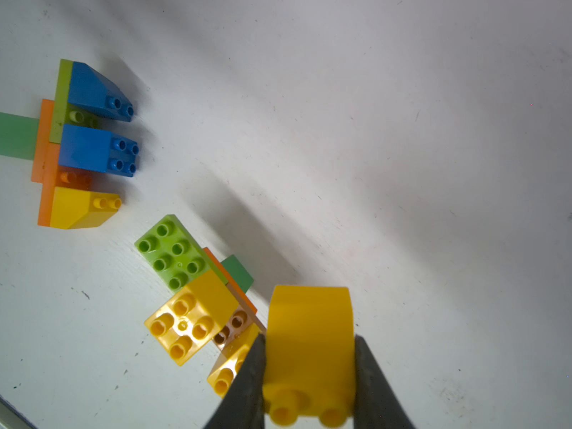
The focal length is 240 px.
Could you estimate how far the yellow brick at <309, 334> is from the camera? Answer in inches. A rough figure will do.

3 inches

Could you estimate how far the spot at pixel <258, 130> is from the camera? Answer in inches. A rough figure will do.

9 inches

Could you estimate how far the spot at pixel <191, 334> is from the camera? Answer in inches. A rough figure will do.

6 inches

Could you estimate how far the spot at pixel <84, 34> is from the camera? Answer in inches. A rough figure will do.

9 inches

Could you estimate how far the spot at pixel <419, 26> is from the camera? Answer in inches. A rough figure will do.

9 inches

